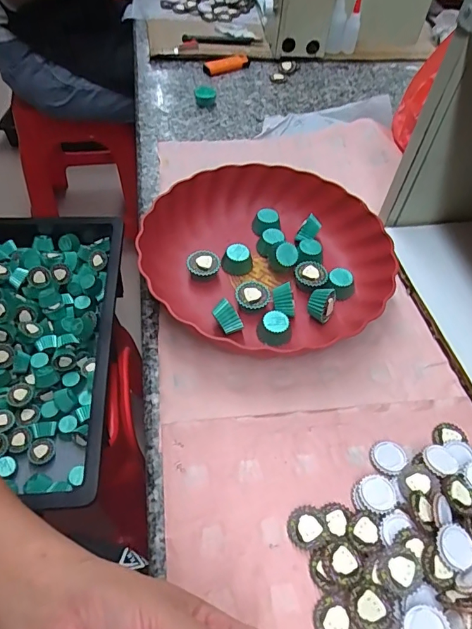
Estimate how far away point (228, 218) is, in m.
0.439
